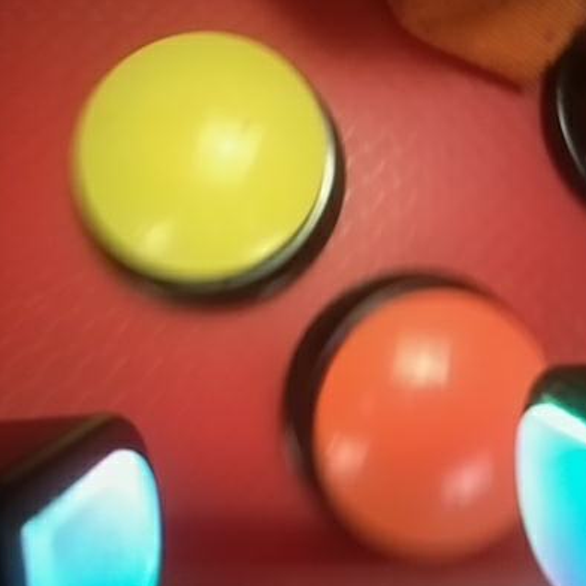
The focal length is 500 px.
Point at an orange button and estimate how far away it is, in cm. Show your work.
Position in the image: (417, 425)
Edges: (400, 554), (447, 289)
Span in pixels = sqrt((447 - 400)^2 + (554 - 289)^2) = 269 px
Real span: about 7.4 cm
Distance = focal length * real span / span in pixels = 500 * 7.4 / 269 = 13.8 cm
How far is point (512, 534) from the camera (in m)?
0.158
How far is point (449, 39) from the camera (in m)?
0.170
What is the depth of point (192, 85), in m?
0.135
